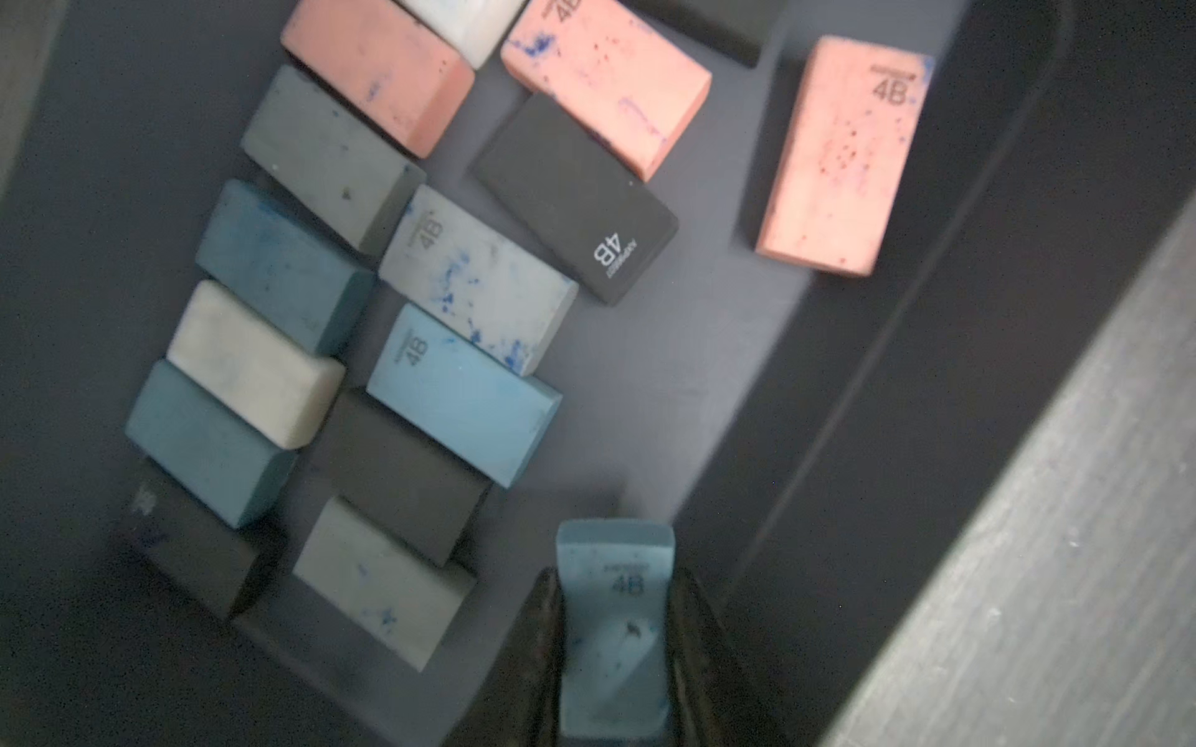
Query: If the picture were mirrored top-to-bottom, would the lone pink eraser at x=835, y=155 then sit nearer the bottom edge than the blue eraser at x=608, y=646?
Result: yes
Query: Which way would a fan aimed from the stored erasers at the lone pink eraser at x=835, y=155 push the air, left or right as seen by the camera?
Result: right
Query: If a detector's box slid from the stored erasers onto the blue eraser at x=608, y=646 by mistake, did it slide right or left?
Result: right
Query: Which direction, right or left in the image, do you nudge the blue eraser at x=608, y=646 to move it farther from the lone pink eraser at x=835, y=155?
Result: left
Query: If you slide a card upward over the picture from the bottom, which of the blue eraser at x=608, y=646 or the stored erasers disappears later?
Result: the stored erasers
